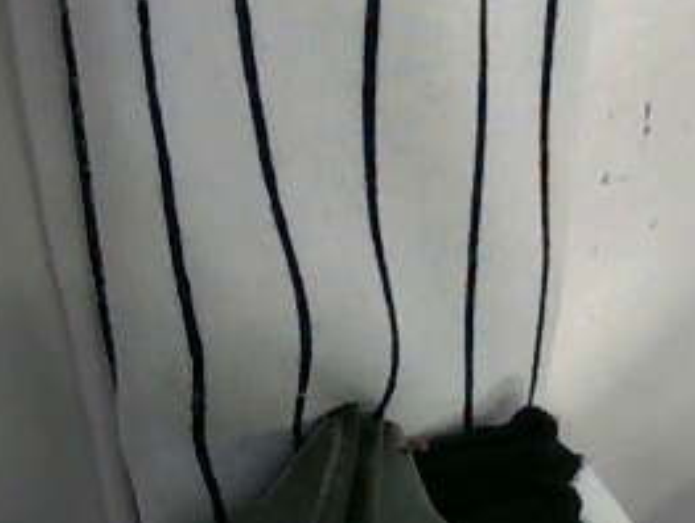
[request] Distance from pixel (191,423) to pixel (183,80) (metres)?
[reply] about 0.041 m
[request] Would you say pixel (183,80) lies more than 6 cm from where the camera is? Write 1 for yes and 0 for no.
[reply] 1
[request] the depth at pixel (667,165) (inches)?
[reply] about 7.5 in
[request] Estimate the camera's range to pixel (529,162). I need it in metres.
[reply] about 0.159 m
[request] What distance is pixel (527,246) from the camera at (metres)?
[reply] about 0.163 m
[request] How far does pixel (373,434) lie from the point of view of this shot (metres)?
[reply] about 0.134 m
